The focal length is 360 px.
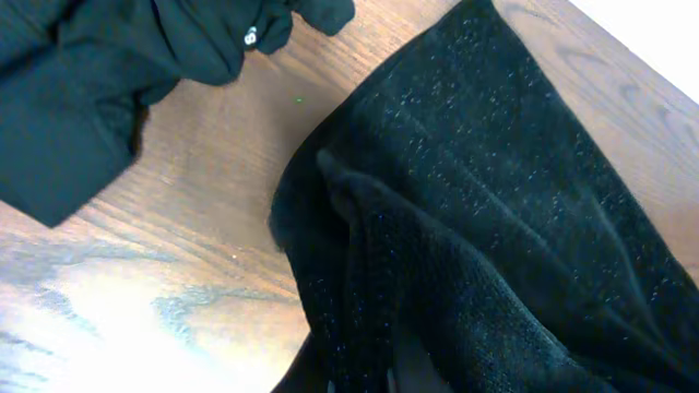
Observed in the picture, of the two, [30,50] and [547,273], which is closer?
[30,50]

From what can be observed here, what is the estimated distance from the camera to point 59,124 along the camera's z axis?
22.1cm

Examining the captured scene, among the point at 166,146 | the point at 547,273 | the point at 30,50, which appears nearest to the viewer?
the point at 30,50

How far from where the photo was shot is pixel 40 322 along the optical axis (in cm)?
22.3

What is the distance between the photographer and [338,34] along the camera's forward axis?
354 millimetres

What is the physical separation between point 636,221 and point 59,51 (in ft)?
2.094

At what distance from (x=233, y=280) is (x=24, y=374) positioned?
131 mm

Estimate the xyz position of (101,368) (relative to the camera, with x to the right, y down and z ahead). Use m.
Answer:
(-0.165, 0.113, 0.230)

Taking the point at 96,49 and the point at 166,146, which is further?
the point at 166,146

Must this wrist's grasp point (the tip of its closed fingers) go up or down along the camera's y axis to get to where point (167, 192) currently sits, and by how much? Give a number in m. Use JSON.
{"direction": "up", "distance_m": 0.037}

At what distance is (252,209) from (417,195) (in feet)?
0.513

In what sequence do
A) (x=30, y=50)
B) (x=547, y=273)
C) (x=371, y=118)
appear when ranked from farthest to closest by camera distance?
1. (x=547, y=273)
2. (x=371, y=118)
3. (x=30, y=50)

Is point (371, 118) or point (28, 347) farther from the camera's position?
point (371, 118)

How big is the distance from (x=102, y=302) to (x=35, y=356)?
0.143 ft

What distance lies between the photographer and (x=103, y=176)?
0.237 meters

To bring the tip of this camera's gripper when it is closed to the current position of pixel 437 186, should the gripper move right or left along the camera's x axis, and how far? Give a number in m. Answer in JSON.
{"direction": "right", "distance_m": 0.086}

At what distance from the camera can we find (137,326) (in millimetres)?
242

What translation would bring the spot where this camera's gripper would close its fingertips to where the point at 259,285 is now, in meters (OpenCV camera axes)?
(-0.073, 0.036, 0.184)

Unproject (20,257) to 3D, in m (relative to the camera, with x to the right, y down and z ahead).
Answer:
(-0.213, 0.039, 0.225)

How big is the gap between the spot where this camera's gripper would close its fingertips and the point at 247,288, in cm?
20.1

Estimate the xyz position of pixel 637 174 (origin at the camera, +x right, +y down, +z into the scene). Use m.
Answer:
(0.413, -0.033, 0.510)

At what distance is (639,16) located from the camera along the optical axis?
0.524 metres

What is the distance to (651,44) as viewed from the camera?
55.6 centimetres

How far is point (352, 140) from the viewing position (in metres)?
0.332

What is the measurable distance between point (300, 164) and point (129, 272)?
0.498ft

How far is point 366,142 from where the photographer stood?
336 millimetres

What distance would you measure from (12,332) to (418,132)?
1.138 ft
